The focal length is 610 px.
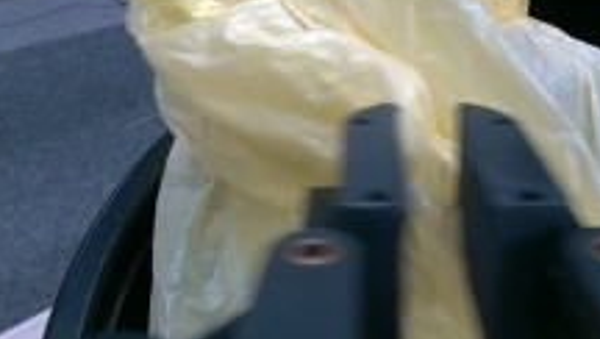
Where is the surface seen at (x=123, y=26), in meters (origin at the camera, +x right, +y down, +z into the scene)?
(-0.463, -0.383, 1.648)

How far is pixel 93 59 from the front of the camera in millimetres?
1542

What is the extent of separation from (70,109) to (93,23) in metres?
0.33

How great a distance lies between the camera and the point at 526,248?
0.256 feet

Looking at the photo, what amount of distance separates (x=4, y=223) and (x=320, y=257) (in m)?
1.26

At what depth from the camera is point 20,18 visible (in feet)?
5.28

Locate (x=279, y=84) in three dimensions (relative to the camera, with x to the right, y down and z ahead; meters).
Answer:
(-0.005, -0.021, 0.148)

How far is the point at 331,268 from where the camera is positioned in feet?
0.23

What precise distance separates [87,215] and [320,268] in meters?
1.24

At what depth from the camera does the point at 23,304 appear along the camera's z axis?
3.646 feet

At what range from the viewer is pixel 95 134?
138.0cm

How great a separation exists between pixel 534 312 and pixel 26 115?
4.792 feet

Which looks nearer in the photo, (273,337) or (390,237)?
(273,337)

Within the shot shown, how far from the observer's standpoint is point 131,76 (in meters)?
1.52

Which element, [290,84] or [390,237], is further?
[290,84]

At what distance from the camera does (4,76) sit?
1461 mm

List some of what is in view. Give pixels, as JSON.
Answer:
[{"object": "bag", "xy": [376, 62]}]
